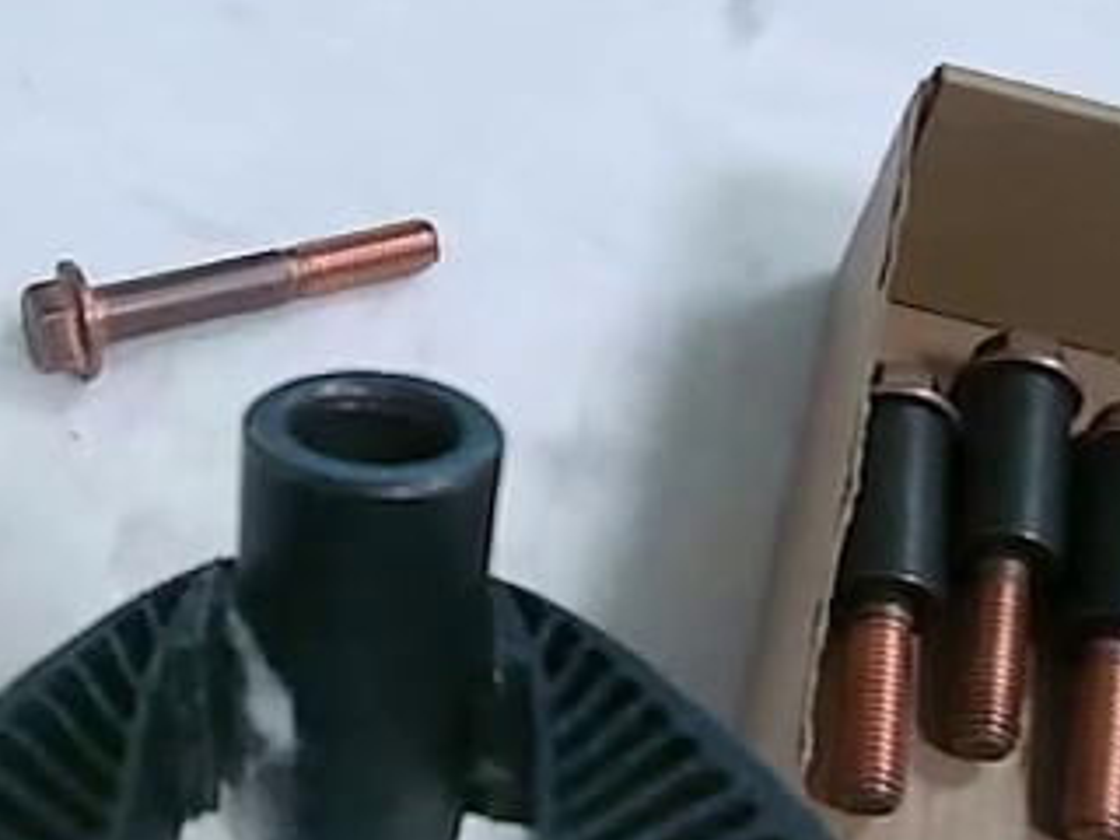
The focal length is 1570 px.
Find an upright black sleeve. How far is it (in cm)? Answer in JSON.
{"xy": [372, 551], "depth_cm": 11.6}
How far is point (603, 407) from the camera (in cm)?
26.8
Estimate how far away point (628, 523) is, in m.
0.253
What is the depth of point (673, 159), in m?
0.309
